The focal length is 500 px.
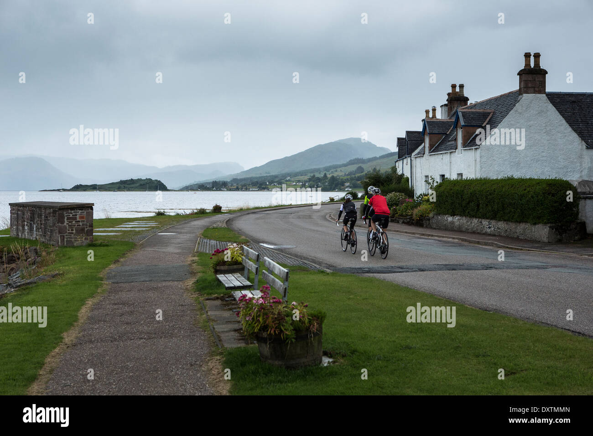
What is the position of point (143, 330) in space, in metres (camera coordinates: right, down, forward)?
(-2.47, 1.82, 8.02)

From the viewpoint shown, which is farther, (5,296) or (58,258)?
(58,258)

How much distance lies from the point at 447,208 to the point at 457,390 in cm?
2265

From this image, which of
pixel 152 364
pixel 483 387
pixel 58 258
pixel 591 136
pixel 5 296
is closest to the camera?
pixel 483 387

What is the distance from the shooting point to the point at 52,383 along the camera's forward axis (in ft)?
19.2

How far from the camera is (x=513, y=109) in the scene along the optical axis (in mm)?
29562

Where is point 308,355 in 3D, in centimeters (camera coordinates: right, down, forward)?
(14, 164, 591)

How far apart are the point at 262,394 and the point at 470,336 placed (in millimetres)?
3418

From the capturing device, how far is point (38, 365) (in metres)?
6.43

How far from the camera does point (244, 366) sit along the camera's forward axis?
6.04 metres

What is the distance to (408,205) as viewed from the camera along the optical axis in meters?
31.6

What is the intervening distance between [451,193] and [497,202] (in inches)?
151

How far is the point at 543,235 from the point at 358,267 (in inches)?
393

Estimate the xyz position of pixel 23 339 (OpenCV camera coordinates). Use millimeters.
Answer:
(-4193, 1857, 7613)

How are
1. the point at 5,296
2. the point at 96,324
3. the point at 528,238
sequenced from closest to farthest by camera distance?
the point at 96,324, the point at 5,296, the point at 528,238

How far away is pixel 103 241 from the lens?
20.5 meters

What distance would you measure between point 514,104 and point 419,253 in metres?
16.9

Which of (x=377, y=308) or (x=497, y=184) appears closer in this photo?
(x=377, y=308)

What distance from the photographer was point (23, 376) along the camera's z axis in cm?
601

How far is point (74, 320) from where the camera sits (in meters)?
8.71

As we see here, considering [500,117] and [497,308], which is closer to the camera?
[497,308]

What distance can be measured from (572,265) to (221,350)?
39.6 feet

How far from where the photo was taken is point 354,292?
1032 centimetres
